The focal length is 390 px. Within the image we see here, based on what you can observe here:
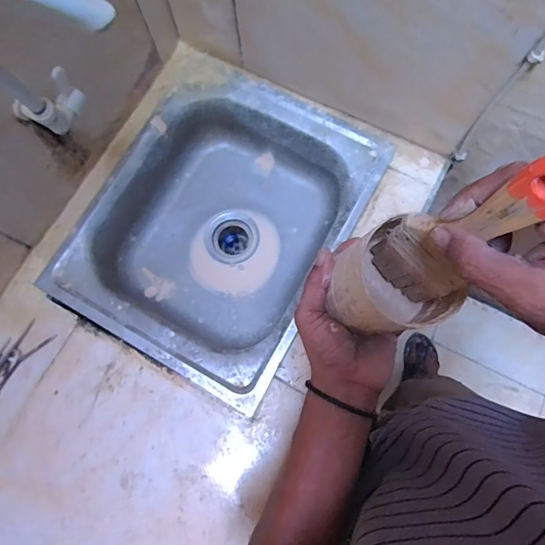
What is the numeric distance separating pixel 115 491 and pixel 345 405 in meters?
0.416

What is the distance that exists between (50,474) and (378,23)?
30.49 inches

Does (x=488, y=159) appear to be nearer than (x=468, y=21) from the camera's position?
No

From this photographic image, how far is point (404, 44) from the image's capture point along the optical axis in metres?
0.521

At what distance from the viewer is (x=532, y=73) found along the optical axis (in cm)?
48.5

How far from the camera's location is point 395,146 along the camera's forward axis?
0.681 meters

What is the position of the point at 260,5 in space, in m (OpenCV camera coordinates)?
(-0.018, -0.391, 0.579)

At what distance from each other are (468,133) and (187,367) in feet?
1.862

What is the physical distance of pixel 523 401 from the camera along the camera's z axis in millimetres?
1318

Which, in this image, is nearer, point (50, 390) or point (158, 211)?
point (50, 390)

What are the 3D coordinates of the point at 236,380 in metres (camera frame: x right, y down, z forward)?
(-0.055, 0.164, 0.596)

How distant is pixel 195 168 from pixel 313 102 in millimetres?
262

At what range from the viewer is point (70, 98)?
501mm

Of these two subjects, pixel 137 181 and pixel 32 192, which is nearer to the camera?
pixel 32 192

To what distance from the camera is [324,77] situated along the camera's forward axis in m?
0.656

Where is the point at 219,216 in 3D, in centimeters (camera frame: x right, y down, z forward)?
(-10.7, -11.2, 79.4)

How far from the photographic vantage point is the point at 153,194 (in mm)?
772

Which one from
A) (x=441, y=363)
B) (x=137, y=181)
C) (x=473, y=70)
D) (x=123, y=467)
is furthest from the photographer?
(x=441, y=363)

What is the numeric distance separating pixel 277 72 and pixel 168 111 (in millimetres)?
205

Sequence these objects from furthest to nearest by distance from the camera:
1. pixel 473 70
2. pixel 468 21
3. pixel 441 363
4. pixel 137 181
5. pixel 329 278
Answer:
pixel 441 363 > pixel 137 181 > pixel 473 70 > pixel 468 21 > pixel 329 278

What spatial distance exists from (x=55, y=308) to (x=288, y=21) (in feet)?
1.866

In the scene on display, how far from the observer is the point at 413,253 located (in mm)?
291

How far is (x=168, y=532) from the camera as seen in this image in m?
0.556
